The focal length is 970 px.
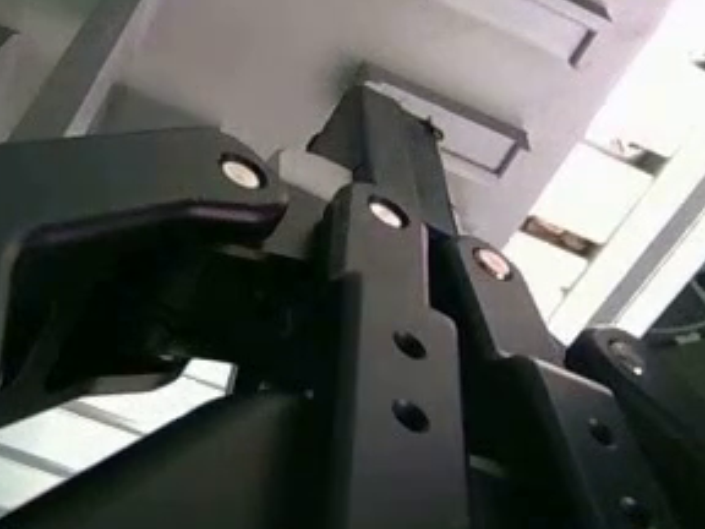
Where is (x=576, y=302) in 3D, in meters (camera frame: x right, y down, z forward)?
(0.082, 0.014, 0.365)

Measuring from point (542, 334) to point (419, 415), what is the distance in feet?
0.12

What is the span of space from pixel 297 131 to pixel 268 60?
0.03 metres

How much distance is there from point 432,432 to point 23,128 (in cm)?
13.4

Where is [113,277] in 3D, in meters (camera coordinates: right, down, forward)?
(-0.026, 0.001, 0.107)

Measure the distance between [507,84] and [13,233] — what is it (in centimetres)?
23.7

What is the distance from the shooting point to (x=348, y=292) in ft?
0.33

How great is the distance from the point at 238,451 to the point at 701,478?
55mm

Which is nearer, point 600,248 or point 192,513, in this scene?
point 192,513

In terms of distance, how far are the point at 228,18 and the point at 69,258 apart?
21.0 cm

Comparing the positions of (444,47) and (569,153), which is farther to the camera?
(569,153)

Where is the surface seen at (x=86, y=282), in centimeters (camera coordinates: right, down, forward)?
(-2.8, 0.2, 10.3)

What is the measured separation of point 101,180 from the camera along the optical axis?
0.10 m

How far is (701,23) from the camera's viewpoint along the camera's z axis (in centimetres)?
30.1

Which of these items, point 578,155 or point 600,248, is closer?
point 578,155

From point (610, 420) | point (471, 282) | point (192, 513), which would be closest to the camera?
point (192, 513)

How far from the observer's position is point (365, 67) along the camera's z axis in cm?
29.9

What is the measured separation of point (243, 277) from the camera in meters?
0.11

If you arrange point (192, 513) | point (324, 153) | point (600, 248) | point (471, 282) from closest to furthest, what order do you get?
point (192, 513)
point (471, 282)
point (324, 153)
point (600, 248)

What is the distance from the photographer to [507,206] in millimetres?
332

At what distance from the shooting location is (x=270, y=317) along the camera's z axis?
11.7 cm

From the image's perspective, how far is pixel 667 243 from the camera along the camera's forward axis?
1.151 feet

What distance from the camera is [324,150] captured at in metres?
0.16
